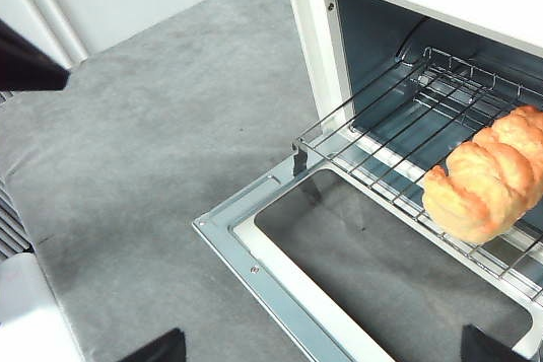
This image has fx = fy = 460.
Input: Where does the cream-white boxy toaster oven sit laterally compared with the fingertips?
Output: right 0.8 cm
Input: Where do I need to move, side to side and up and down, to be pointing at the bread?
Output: right 10.5 cm / up 0.7 cm
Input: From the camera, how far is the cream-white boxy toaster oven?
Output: 42.5 cm
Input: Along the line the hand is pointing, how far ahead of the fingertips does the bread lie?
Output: 16.3 cm
